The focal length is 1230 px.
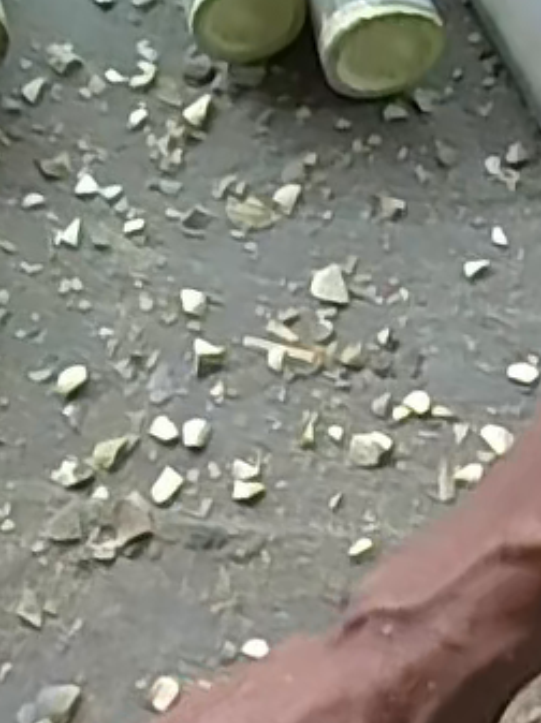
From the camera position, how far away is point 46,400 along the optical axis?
0.74 metres

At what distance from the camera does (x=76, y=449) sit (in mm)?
726

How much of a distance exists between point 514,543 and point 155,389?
0.40 metres

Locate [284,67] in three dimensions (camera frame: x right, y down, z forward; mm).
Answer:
(10, -208, 856)

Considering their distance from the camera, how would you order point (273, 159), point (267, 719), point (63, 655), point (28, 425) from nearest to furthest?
point (267, 719), point (63, 655), point (28, 425), point (273, 159)

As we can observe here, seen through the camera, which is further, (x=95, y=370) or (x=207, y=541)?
(x=95, y=370)

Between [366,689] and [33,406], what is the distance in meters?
0.41

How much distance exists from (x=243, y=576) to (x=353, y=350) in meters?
0.15

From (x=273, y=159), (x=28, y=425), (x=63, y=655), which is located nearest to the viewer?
(x=63, y=655)

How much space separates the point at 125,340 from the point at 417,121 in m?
0.25

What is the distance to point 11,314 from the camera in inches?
30.46

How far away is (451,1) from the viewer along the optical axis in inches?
33.61

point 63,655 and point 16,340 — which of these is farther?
point 16,340

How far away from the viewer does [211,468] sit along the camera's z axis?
705mm

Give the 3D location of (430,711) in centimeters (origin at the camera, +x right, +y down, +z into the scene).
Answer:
(4.4, 9.6, 35.6)

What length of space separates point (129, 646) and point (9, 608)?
6.9 cm

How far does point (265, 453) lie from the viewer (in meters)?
0.71

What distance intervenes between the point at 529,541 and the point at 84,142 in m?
0.56

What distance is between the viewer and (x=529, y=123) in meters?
0.82

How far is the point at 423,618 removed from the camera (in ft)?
1.20

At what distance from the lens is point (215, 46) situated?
83.9 cm

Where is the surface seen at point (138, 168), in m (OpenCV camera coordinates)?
(-0.089, -0.130, 0.820)

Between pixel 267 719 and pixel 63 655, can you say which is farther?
pixel 63 655
